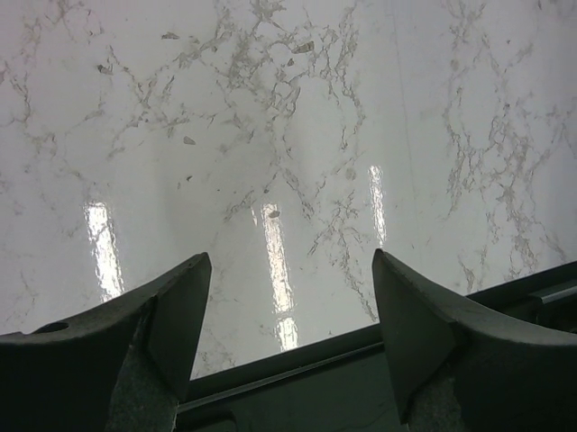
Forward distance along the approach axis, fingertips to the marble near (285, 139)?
19.9 cm.

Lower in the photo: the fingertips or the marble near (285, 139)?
The fingertips.

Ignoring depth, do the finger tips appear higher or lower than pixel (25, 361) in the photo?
Higher.

